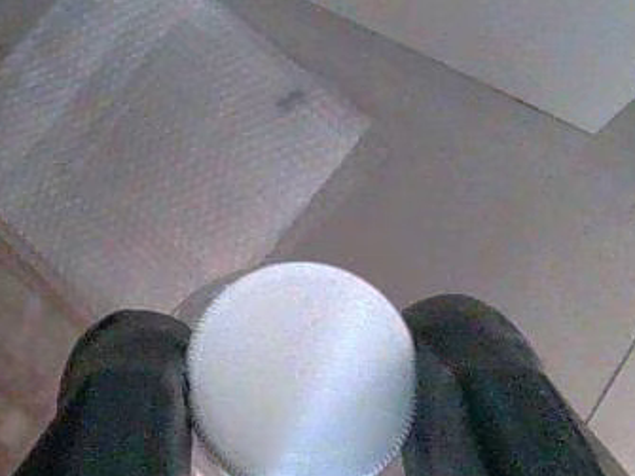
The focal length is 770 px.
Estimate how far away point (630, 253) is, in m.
0.602
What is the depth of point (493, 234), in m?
0.623
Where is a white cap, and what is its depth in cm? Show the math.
Pixel: (300, 351)
Edge pixels: (190, 384), (414, 384)
Size in the image = 414 − 190 = 224 px
True size ≈ 2.6 cm
Distance = focal length × true size / size in the image = 770 × 2.6 / 224 = 8.9 cm
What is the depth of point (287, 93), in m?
0.652
